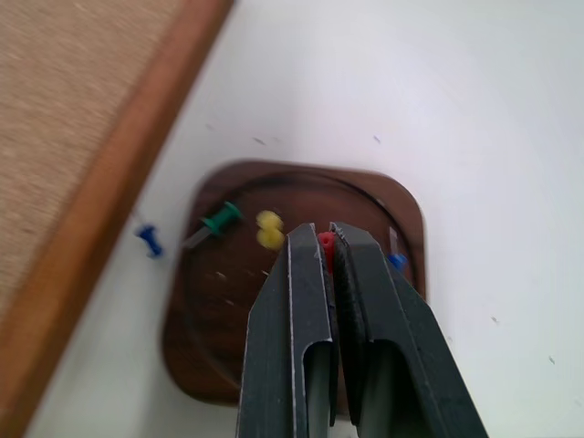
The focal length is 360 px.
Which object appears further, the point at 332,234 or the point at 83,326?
the point at 83,326

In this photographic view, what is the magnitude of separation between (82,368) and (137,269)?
1.47 inches

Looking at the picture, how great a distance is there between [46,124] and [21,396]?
10.5 cm

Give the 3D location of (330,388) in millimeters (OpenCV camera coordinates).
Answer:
(8, 29, 61)

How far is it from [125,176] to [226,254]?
1.97 inches

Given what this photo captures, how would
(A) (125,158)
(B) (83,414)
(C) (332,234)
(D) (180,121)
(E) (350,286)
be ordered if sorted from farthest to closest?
(D) (180,121) > (A) (125,158) > (B) (83,414) > (C) (332,234) > (E) (350,286)

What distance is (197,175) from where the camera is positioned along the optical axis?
155 millimetres

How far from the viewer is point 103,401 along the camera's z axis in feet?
0.389

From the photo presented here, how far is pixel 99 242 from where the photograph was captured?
13.0 cm

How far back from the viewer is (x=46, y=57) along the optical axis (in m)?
0.167

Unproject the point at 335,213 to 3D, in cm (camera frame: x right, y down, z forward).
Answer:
(1.9, -0.2, 14.1)

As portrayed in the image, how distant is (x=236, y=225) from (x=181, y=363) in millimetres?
53

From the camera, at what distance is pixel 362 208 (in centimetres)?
14.2

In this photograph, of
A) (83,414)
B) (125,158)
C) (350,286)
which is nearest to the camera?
(350,286)

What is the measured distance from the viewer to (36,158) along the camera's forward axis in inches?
5.62

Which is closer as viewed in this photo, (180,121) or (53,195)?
(53,195)

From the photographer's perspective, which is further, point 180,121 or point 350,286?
point 180,121

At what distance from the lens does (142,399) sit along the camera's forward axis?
0.119 meters

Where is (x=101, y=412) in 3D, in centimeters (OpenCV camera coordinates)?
(-6.1, 6.4, 11.7)

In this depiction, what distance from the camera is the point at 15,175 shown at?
13.9 cm

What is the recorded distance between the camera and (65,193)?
137mm

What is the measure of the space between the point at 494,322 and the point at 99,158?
166 mm

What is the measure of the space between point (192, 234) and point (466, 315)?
110 mm
